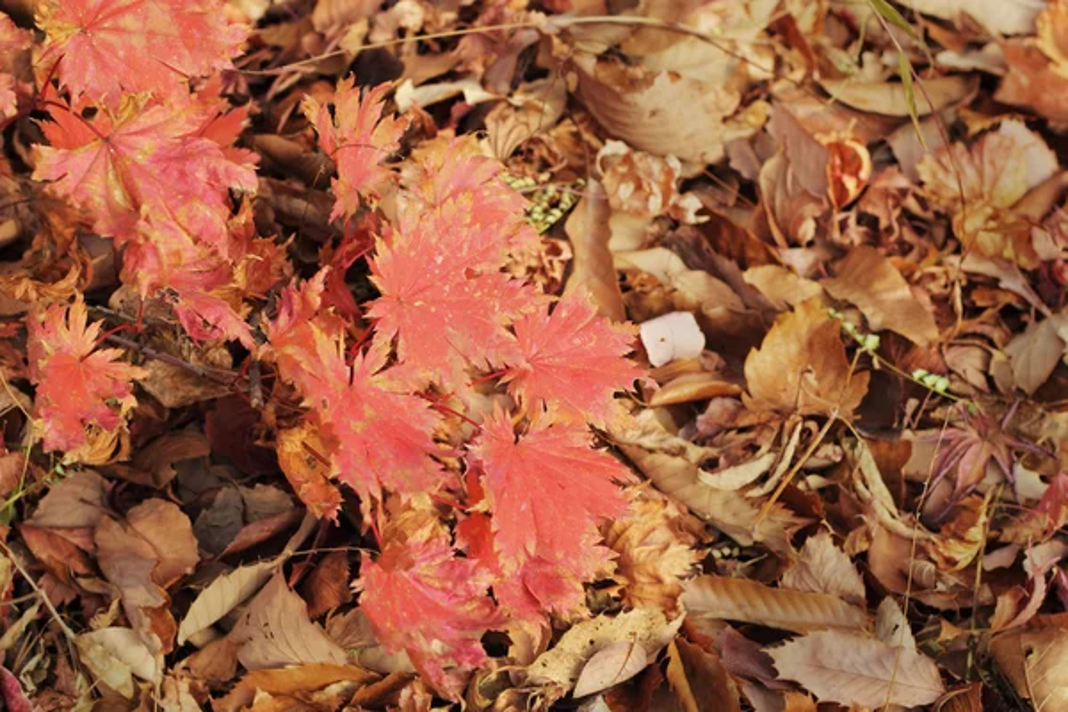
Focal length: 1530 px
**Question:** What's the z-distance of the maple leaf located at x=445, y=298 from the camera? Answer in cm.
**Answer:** I'd say 55.4 cm.

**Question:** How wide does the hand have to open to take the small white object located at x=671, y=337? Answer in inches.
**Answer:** It measures about 0.8 in.

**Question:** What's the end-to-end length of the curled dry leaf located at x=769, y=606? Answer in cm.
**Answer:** Maybe 7.9 cm.

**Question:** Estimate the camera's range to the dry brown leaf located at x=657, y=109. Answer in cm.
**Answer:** Looks like 74.4 cm.

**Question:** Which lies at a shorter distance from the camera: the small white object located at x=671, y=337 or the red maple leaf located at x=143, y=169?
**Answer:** That would be the red maple leaf.

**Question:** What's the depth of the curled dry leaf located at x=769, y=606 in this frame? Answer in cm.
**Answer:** It's about 65.3 cm away.

